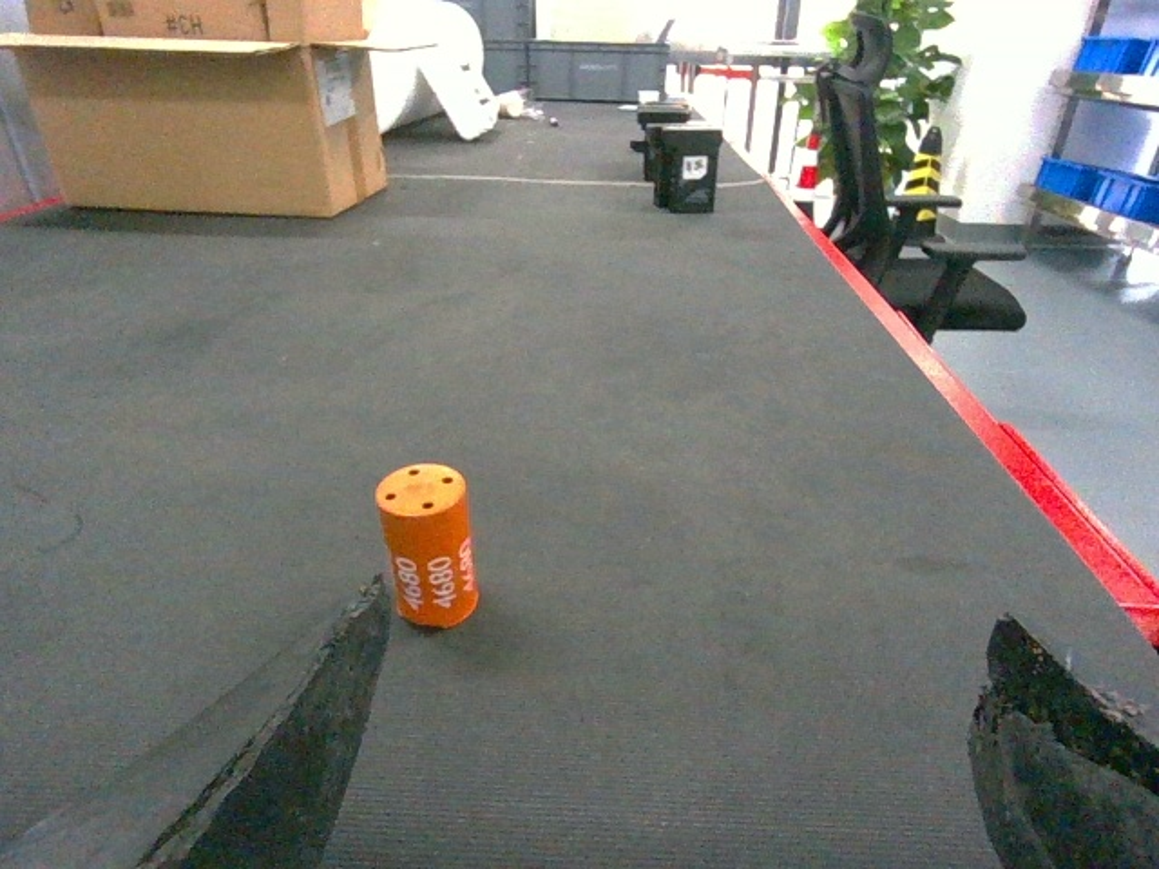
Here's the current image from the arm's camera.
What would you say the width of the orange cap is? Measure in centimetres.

3.9 cm or so.

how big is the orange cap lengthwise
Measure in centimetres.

Estimated 8.7 cm.

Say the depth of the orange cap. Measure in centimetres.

Looks like 34.8 cm.

